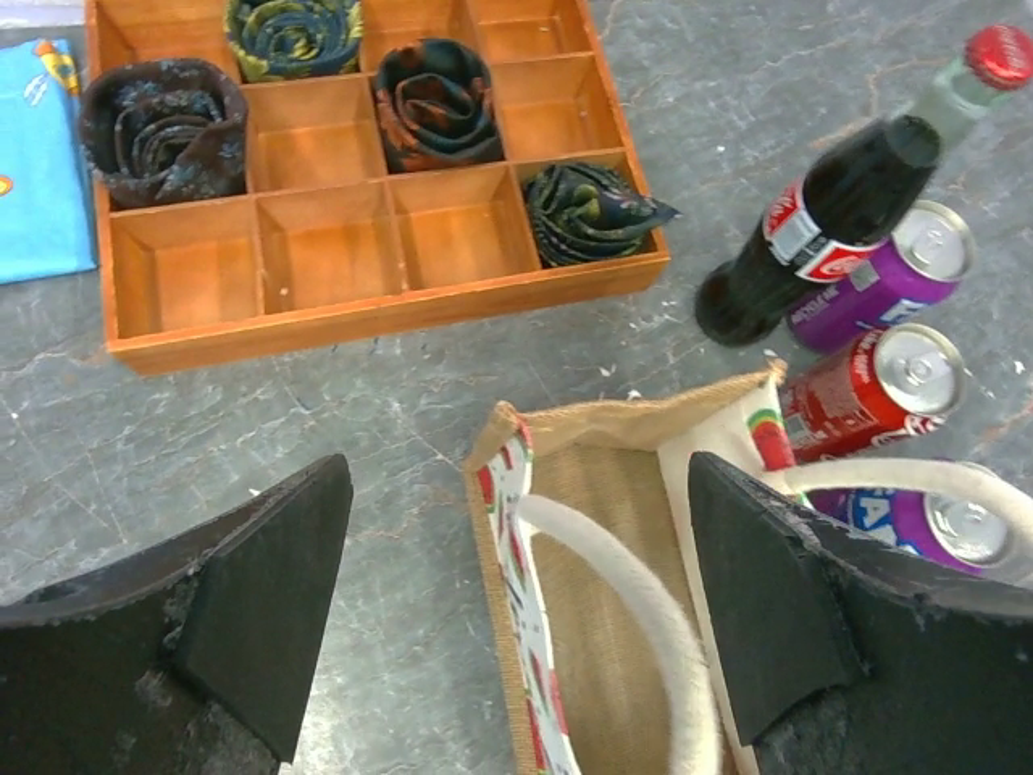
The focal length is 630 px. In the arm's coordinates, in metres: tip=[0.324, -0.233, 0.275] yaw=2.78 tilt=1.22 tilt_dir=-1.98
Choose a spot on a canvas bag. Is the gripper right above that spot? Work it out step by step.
Canvas bag: pixel (607, 460)
Spot straight below the gripper: (460, 554)
Gap right in the picture ~ 0.094 m
Gap up in the picture ~ 0.059 m
Picture right, in the arm's axes = (cos(yaw), sin(yaw)) = (cos(2.78), sin(2.78)) = (-0.935, 0.354)
Picture up, in the arm's axes = (-sin(yaw), cos(yaw)) = (-0.354, -0.935)
Move = gap right * picture right + gap up * picture up = 0.094 * (-0.935, 0.354) + 0.059 * (-0.354, -0.935) = (-0.109, -0.022) m
Target = tip + move = (0.324, -0.233) + (-0.109, -0.022) = (0.215, -0.255) m
Length of the move = sqrt((-0.109)**2 + (-0.022)**2) = 0.111 m
Lined up (within 0.02 m)? 0.111 >= 0.02, so no
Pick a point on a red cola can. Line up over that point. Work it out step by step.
Red cola can: pixel (891, 386)
Spot straight below the gripper: (460, 554)
Gap right in the picture ~ 0.222 m
Gap up in the picture ~ 0.078 m
Picture right, in the arm's axes = (cos(yaw), sin(yaw)) = (cos(2.78), sin(2.78)) = (-0.935, 0.354)
Picture up, in the arm's axes = (-sin(yaw), cos(yaw)) = (-0.354, -0.935)
Move = gap right * picture right + gap up * picture up = 0.222 * (-0.935, 0.354) + 0.078 * (-0.354, -0.935) = (-0.235, 0.006) m
Target = tip + move = (0.324, -0.233) + (-0.235, 0.006) = (0.089, -0.227) m
Length of the move = sqrt((-0.235)**2 + 0.006**2) = 0.235 m
Lined up already (within 0.02 m)? 0.235 >= 0.02, so no
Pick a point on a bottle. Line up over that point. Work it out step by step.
Bottle: pixel (833, 217)
Spot straight below the gripper: (460, 554)
Gap right in the picture ~ 0.173 m
Gap up in the picture ~ 0.152 m
Picture right, in the arm's axes = (cos(yaw), sin(yaw)) = (cos(2.78), sin(2.78)) = (-0.935, 0.354)
Picture up, in the arm's axes = (-sin(yaw), cos(yaw)) = (-0.354, -0.935)
Move = gap right * picture right + gap up * picture up = 0.173 * (-0.935, 0.354) + 0.152 * (-0.354, -0.935) = (-0.216, -0.081) m
Target = tip + move = (0.324, -0.233) + (-0.216, -0.081) = (0.108, -0.314) m
Length of the move = sqrt((-0.216)**2 + (-0.081)**2) = 0.231 m
Lined up already (within 0.02 m)? 0.231 >= 0.02, so no
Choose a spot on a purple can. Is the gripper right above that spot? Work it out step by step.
Purple can: pixel (915, 270)
Spot straight below the gripper: (460, 554)
Gap right in the picture ~ 0.250 m
Gap up in the picture ~ 0.149 m
Picture right, in the arm's axes = (cos(yaw), sin(yaw)) = (cos(2.78), sin(2.78)) = (-0.935, 0.354)
Picture up, in the arm's axes = (-sin(yaw), cos(yaw)) = (-0.354, -0.935)
Move = gap right * picture right + gap up * picture up = 0.250 * (-0.935, 0.354) + 0.149 * (-0.354, -0.935) = (-0.286, -0.051) m
Target = tip + move = (0.324, -0.233) + (-0.286, -0.051) = (0.038, -0.284) m
Length of the move = sqrt((-0.286)**2 + (-0.051)**2) = 0.291 m
Lined up (within 0.02 m)? 0.291 >= 0.02, so no
